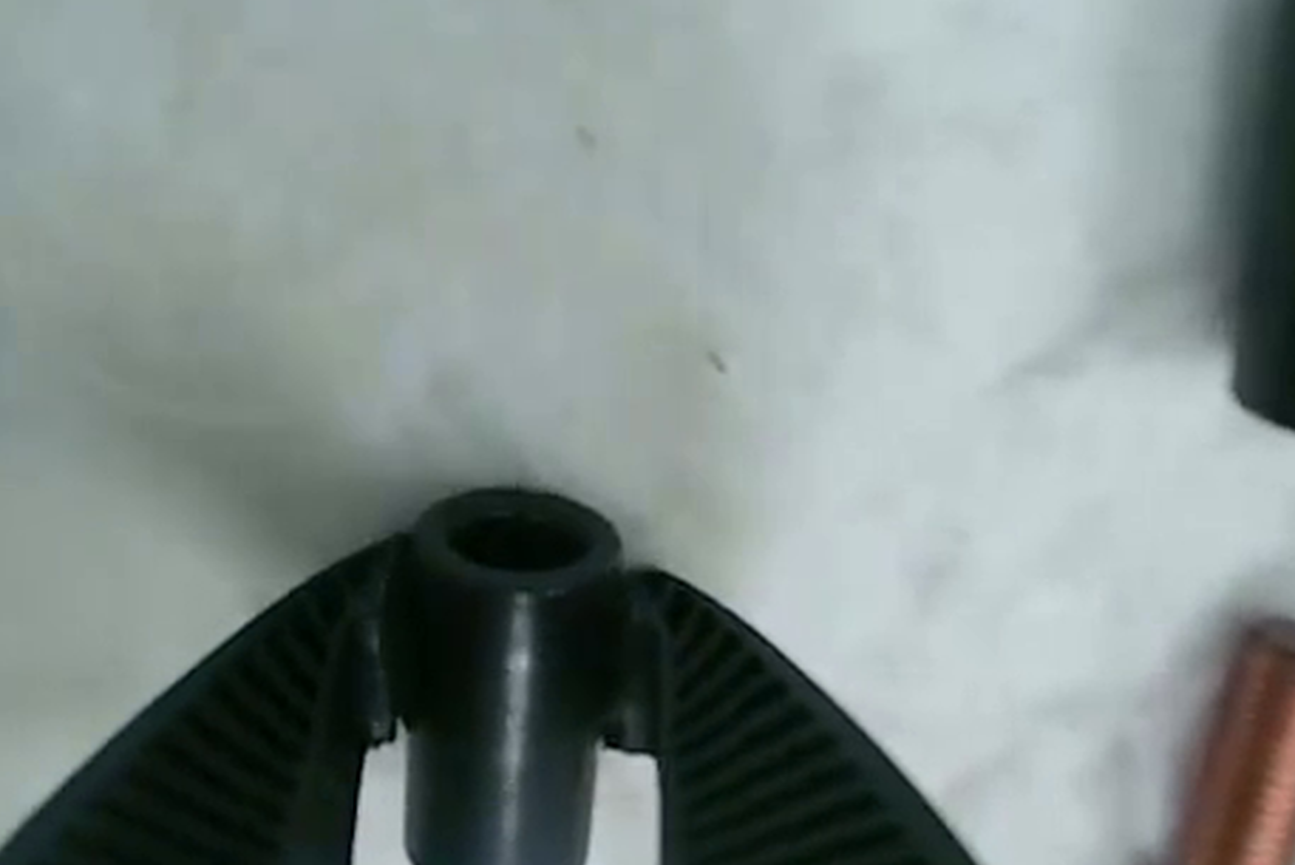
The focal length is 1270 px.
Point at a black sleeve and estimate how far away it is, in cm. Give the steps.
Location: (508, 707)
Edge pixels: (376, 711), (627, 684)
Apparent size = sqrt((627 - 376)^2 + (711 - 684)^2) = 252 px
Actual size: about 2.3 cm
Distance from the camera = focal length * actual size / apparent size = 1270 * 2.3 / 252 = 11.6 cm
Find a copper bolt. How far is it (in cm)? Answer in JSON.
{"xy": [1242, 838], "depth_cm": 12.0}
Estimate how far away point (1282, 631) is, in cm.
11.6
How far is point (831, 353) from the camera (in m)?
0.11
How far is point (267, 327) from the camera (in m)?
0.11
